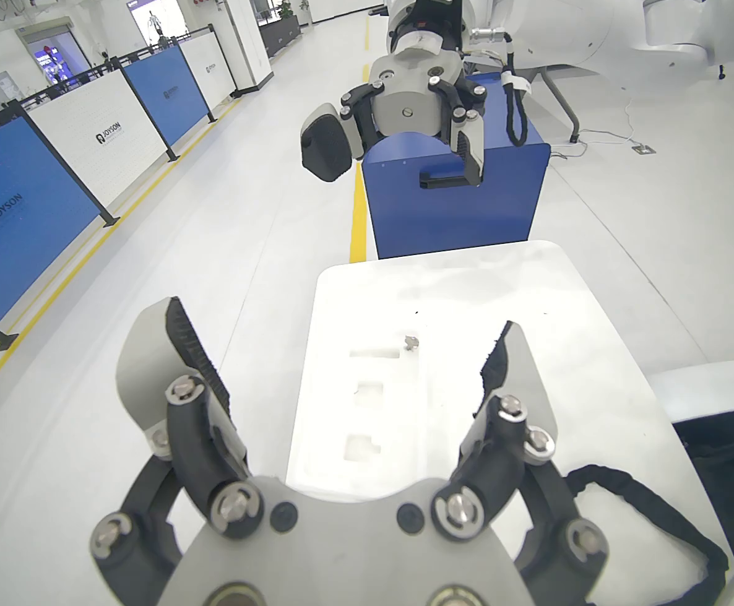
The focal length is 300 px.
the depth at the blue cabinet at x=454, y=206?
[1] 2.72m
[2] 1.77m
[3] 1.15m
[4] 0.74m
4
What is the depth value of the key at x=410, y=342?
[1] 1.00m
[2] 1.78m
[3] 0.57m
3
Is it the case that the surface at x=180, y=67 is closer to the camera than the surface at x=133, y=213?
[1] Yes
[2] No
2
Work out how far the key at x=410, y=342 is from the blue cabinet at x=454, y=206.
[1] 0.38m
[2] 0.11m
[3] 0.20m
1
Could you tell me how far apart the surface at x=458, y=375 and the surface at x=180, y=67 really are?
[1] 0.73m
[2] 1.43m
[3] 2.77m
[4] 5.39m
4
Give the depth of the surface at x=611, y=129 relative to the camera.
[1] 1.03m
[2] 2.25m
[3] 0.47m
2
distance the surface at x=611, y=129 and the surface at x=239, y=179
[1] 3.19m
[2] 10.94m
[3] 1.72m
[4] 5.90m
1
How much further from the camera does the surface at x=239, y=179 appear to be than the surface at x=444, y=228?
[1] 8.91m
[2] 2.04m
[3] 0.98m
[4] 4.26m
2
